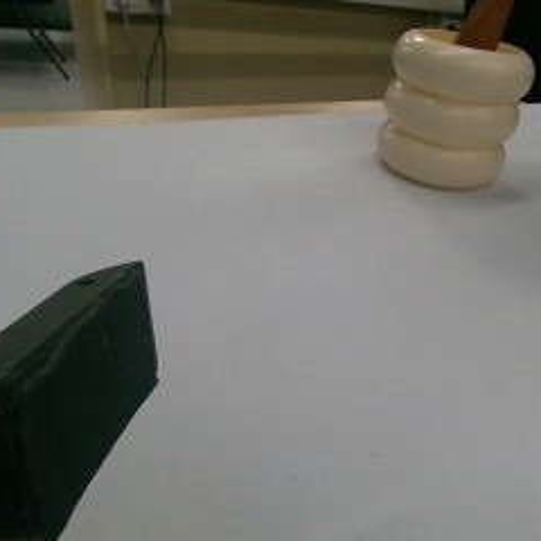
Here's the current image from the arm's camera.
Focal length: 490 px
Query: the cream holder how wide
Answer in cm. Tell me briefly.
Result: Probably around 9.7 centimetres.
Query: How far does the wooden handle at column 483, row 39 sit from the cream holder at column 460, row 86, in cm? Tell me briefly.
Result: Around 4.4 centimetres.
